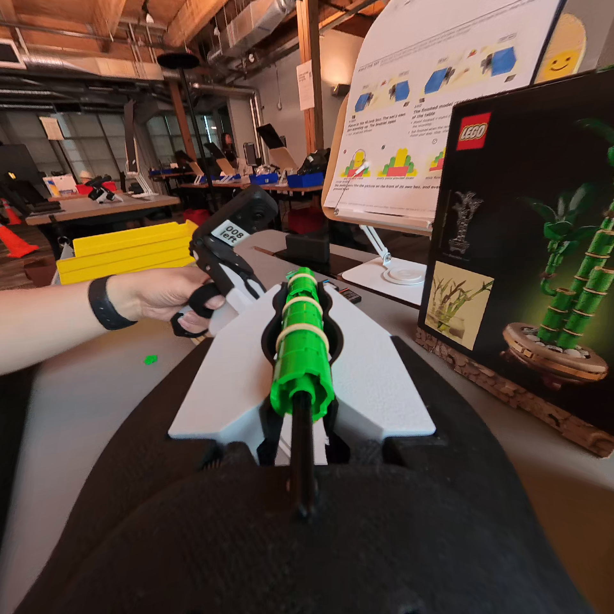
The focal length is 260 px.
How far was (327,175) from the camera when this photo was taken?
516mm

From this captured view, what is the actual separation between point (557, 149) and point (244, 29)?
5633 millimetres

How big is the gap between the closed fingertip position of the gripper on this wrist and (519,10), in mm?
412

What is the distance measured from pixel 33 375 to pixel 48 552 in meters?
0.270

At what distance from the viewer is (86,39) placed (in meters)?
4.715

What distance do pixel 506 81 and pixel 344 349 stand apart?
40.2cm

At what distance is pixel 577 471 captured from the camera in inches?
7.98

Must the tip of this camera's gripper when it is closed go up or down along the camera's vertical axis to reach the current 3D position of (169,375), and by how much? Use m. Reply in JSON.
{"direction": "down", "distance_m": 0.034}

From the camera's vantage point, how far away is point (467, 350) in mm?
285

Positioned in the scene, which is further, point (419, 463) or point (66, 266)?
point (66, 266)

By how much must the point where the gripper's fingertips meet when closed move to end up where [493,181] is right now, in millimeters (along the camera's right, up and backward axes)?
(161, 94, -67)

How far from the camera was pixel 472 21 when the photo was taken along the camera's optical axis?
31.7cm

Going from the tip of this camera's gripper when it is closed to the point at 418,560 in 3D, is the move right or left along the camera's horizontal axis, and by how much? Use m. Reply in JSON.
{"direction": "right", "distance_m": 0.019}

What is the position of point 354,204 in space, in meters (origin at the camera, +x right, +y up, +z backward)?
(0.085, 0.184, -0.460)

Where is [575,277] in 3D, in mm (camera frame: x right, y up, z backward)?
(199, 22, -190)

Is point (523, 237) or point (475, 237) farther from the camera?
point (475, 237)

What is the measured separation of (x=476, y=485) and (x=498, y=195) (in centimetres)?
24.7

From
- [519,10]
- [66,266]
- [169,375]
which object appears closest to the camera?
[169,375]

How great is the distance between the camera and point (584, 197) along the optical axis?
175 millimetres

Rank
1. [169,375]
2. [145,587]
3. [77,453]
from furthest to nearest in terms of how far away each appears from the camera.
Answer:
[77,453]
[169,375]
[145,587]

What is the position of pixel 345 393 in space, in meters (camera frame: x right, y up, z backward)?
(0.011, -0.025, -0.073)

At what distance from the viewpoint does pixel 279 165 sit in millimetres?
2666

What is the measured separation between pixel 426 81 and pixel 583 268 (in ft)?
1.117

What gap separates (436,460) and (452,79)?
462 millimetres

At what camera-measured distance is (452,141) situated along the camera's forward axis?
24.0 centimetres

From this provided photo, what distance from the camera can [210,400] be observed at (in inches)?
2.81
